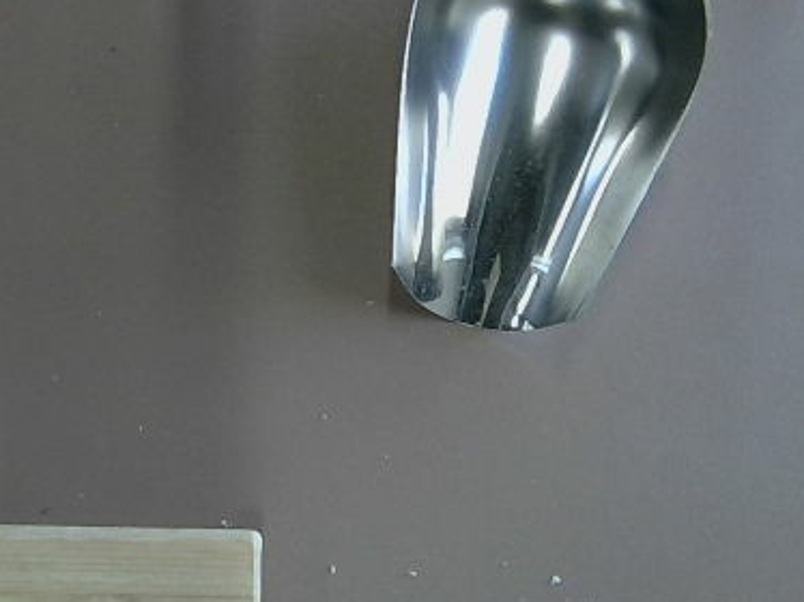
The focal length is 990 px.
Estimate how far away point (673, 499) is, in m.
0.36
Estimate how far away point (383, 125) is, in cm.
36.1
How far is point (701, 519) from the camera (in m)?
0.36
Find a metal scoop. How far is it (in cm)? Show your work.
Pixel: (560, 26)
Edge pixels: (407, 45), (695, 81)
Size in the image = sqrt((695 - 407)^2 + (81 - 45)^2) = 290 px
Real size: about 9.4 cm
Distance = focal length * real size / size in the image = 990 * 9.4 / 290 = 32.1 cm
